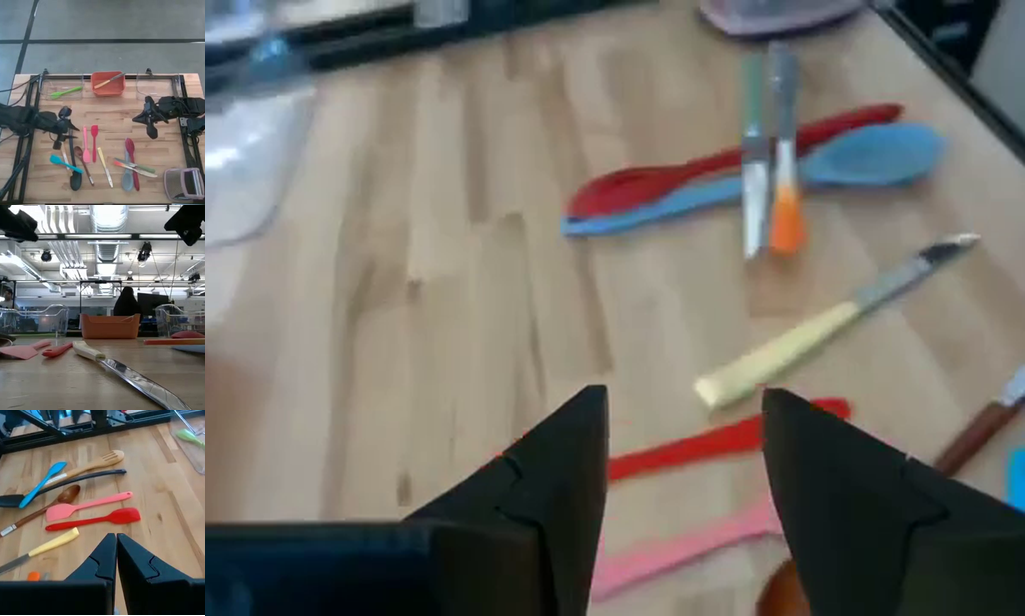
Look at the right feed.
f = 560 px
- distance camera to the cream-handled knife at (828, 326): 13 inches
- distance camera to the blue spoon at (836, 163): 15 inches
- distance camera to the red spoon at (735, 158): 16 inches
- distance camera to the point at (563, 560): 3 inches
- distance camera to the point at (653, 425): 12 inches
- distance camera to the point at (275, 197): 19 inches
